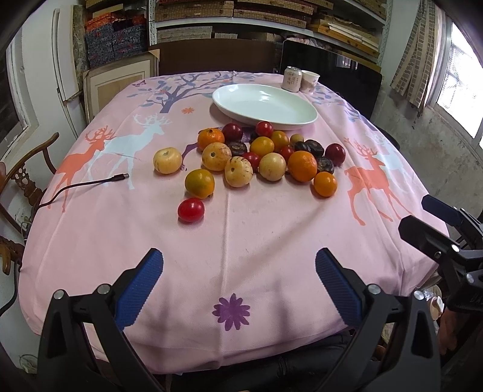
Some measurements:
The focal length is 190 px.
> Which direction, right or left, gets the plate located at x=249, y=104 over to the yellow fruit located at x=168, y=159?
left
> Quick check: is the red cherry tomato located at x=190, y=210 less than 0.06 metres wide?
Yep
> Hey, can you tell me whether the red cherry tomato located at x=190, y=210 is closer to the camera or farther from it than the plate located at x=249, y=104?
closer
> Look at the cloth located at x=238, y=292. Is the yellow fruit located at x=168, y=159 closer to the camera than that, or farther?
farther
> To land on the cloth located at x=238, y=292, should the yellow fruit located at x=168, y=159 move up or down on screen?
down
